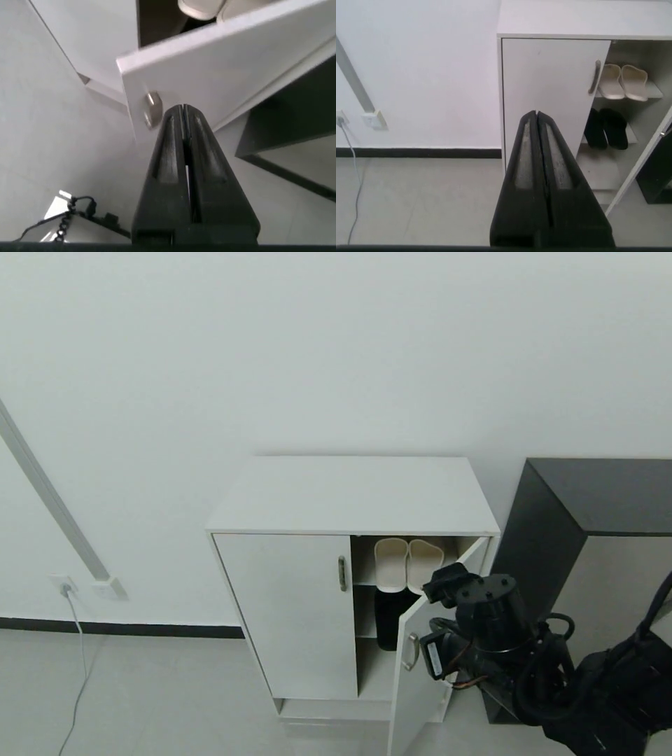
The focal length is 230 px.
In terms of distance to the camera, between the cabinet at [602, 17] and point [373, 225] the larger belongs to point [373, 225].
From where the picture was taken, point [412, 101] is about 97 cm away.
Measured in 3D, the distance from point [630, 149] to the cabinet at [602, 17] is 53 cm.
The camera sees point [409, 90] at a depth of 93 cm.
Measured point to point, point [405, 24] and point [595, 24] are 58 cm apart.
